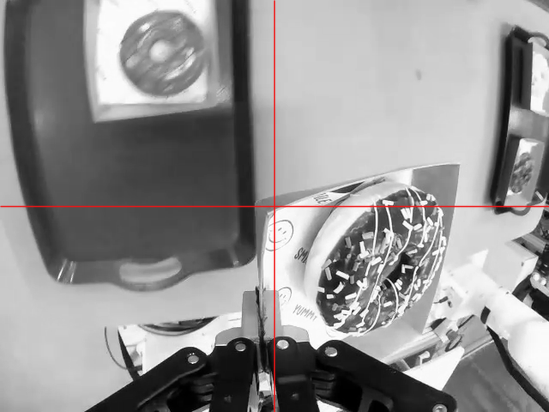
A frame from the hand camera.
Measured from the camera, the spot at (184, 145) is 342 mm away.
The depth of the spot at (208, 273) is 419 mm.
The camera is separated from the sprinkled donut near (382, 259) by 140 mm.
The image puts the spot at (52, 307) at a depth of 371 mm.
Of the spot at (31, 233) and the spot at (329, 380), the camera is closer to the spot at (329, 380).
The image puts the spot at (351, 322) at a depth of 149 mm.
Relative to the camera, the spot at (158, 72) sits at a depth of 270 mm.
